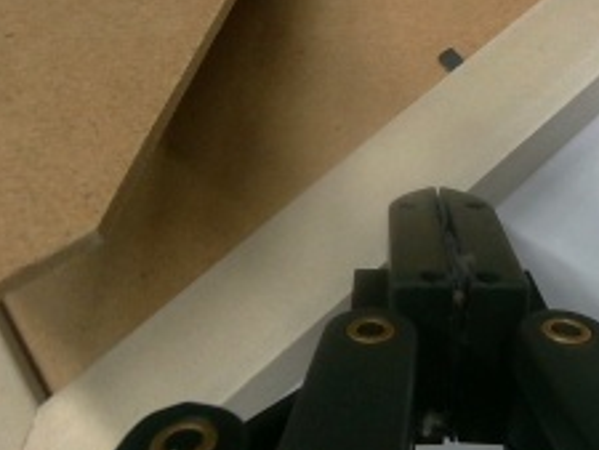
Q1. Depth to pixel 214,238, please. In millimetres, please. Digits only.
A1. 176

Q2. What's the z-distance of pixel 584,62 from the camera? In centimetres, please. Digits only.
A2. 15.2

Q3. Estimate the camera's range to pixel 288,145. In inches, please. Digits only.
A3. 7.3

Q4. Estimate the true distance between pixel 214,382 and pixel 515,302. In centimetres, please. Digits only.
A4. 7.7

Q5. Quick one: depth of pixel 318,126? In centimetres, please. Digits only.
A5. 18.4

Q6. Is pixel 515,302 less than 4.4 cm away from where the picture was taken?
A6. No.

